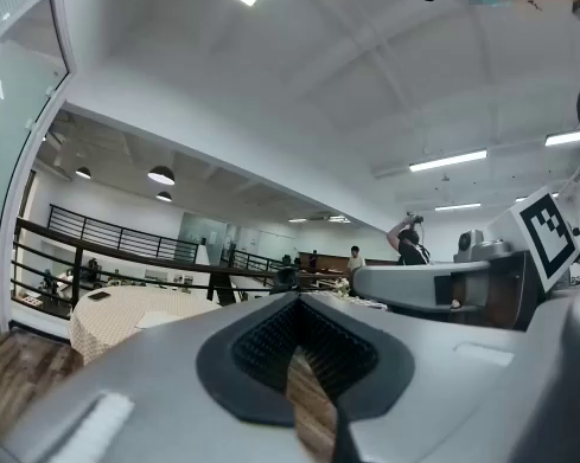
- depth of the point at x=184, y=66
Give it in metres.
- roughly 1.6 m
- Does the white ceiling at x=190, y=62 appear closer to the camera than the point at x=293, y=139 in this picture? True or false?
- true
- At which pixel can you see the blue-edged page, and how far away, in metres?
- I don't see any blue-edged page in this image.
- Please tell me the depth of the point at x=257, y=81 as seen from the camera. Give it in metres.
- roughly 2.2 m
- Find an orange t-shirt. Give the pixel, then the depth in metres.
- This image doesn't seem to have an orange t-shirt in it.
